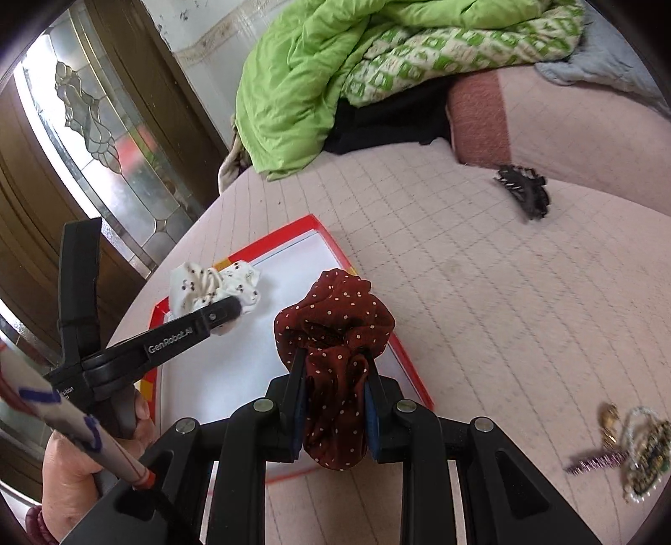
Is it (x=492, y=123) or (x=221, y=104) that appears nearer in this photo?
(x=492, y=123)

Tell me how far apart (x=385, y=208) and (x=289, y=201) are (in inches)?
6.83

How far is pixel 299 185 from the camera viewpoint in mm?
429

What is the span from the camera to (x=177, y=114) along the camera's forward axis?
26.13 inches

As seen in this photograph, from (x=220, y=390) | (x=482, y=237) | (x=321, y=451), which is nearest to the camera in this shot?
(x=321, y=451)

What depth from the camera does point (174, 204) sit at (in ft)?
2.558

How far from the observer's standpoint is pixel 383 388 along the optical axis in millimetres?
85

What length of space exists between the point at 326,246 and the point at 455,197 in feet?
0.602

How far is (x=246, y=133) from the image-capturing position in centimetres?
48.5

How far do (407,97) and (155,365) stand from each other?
50.8cm

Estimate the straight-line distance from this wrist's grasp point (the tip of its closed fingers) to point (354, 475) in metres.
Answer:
0.094

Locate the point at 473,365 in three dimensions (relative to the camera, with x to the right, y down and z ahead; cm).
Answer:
(10.6, 5.7, 16.5)

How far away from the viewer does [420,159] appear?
36.8cm

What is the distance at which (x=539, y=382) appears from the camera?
13.3cm

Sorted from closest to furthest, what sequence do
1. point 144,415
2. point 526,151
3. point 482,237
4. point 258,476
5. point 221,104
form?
1. point 258,476
2. point 144,415
3. point 482,237
4. point 526,151
5. point 221,104

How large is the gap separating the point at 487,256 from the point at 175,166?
981 millimetres

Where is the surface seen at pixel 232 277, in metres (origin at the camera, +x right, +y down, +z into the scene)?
(-0.091, -0.011, 0.223)

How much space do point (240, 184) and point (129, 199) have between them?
47.4 centimetres

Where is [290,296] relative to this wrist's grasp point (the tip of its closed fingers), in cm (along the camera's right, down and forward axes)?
(-4.3, -2.9, 13.4)

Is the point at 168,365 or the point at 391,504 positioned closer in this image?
the point at 391,504

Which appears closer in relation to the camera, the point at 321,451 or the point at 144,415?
the point at 321,451

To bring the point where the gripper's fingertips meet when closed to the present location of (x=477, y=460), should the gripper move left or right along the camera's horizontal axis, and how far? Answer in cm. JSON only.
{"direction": "right", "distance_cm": 3.7}

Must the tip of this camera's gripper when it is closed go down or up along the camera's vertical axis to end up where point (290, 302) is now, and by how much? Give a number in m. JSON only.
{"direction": "up", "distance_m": 0.022}

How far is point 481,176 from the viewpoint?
1.023 feet

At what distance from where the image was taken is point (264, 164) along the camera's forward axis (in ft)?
1.518

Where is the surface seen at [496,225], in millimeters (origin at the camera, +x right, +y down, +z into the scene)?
(186, -71, 241)

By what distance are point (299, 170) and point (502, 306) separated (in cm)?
42.6
